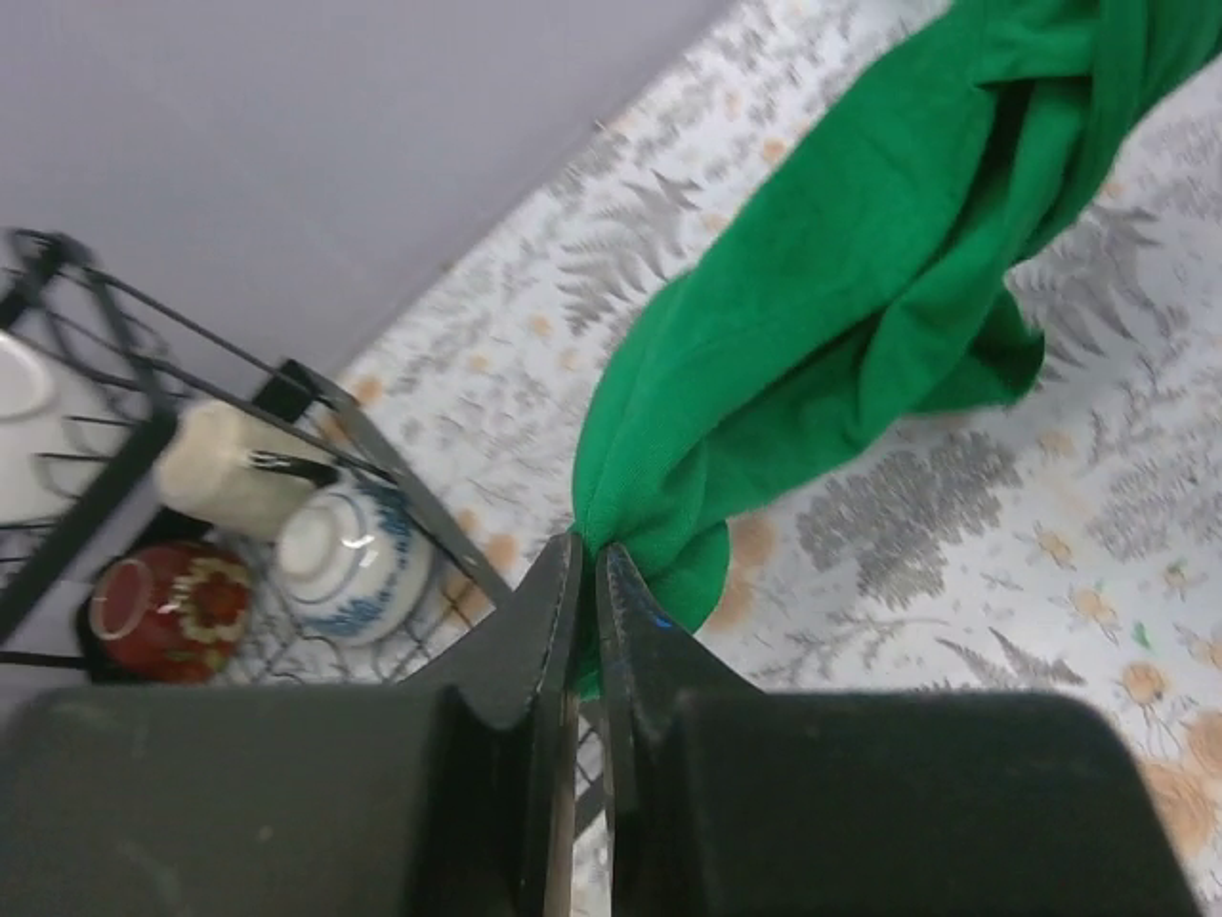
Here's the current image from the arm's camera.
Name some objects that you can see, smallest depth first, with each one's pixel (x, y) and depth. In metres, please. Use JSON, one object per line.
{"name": "black metal dish rack", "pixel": [58, 300], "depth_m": 0.454}
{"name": "white and blue bowl", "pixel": [352, 564], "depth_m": 0.482}
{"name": "beige mug", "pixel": [207, 472], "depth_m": 0.509}
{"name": "red mug", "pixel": [167, 612], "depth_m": 0.529}

